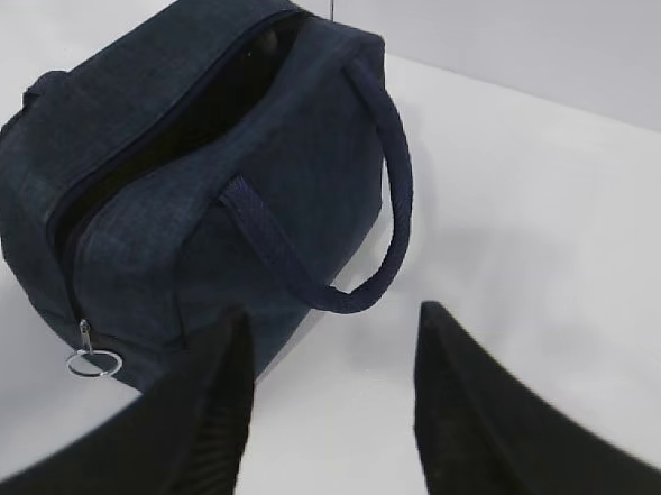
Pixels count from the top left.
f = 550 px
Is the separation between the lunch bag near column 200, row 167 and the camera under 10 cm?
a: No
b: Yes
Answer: a: No
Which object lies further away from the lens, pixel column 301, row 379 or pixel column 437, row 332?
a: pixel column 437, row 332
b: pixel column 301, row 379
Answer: b: pixel column 301, row 379
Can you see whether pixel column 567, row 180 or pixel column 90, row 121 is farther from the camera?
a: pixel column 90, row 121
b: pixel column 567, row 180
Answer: b: pixel column 567, row 180
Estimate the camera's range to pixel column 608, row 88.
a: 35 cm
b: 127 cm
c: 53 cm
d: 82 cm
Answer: c: 53 cm
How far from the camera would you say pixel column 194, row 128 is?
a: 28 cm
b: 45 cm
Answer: a: 28 cm
